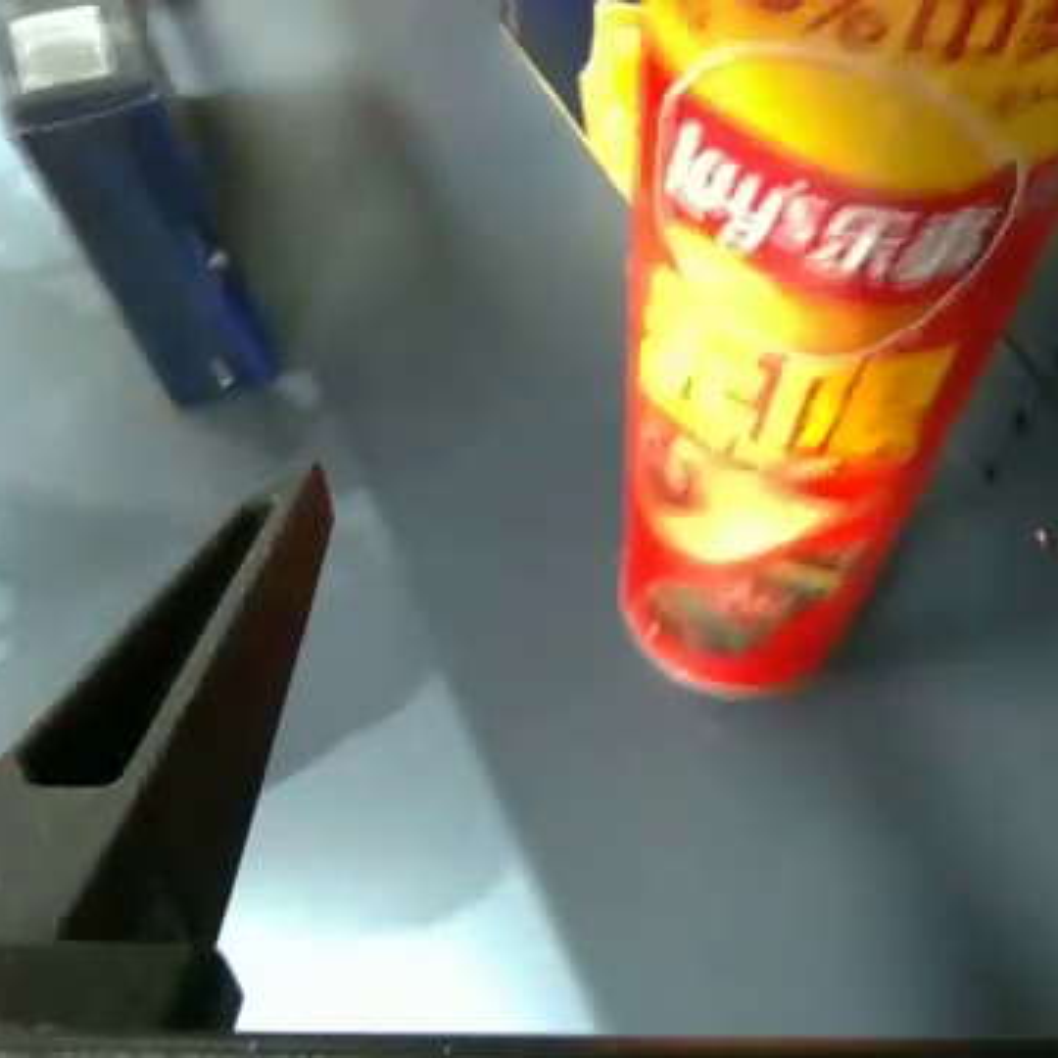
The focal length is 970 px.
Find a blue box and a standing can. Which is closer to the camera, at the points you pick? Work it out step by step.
Blue box: at (139, 236), depth ~ 25.2 cm
Standing can: at (836, 383), depth ~ 15.3 cm
Comparison: 15.3 < 25.2
Closer to the camera: standing can
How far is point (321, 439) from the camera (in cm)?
31.8
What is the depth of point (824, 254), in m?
0.131
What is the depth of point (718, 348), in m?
0.156
